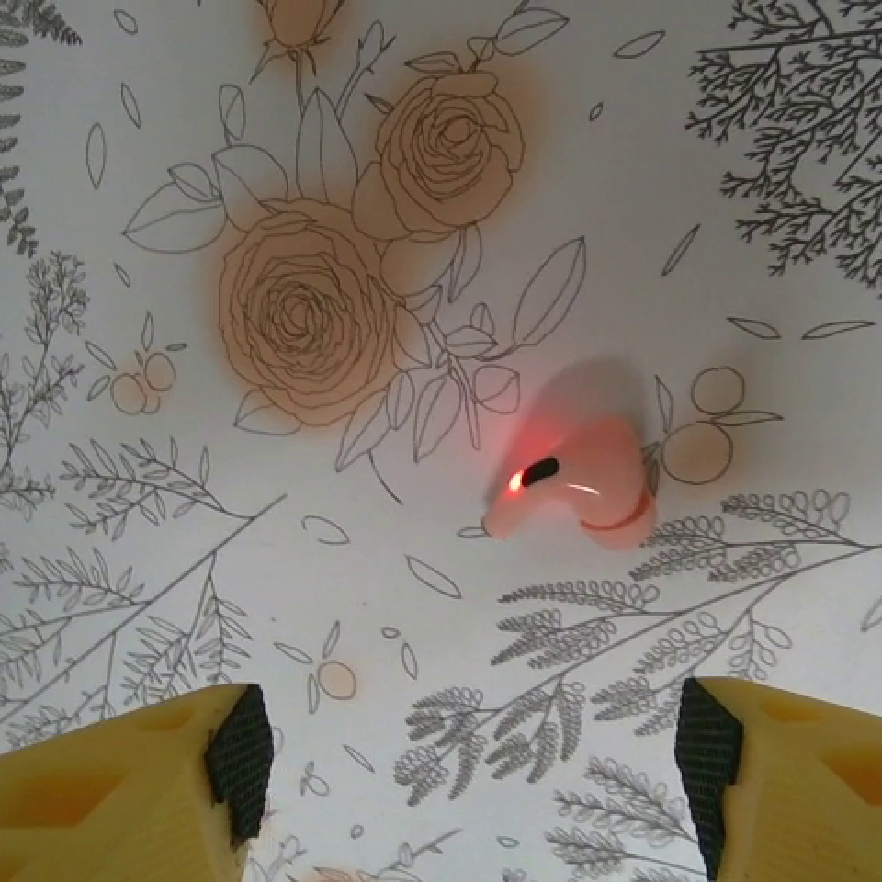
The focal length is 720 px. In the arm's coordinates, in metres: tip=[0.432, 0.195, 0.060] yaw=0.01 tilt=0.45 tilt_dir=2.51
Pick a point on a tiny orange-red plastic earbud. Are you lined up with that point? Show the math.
Tiny orange-red plastic earbud: at (594, 473)
Where the gripper would land: (558, 591)
Offset right in the picture ≈ 0.006 m
Offset up in the picture ≈ 0.023 m
Picture right, in the arm's axes = (cos(yaw), sin(yaw)) = (cos(0.01), sin(0.01)) = (1.000, 0.010)
Picture up, in the arm's axes = (-sin(yaw), cos(yaw)) = (-0.010, 1.000)
Move = offset right · picture right + offset up · picture up = 0.006 · (1.000, 0.010) + 0.023 · (-0.010, 1.000) = (0.006, 0.023) m
Target = tip + move = (0.432, 0.195) + (0.006, 0.023) = (0.438, 0.218) m
Distance to move = √(0.006² + 0.023²) = 0.024 m
Lined up (within 0.02 m)? 0.024 ≥ 0.02, so no
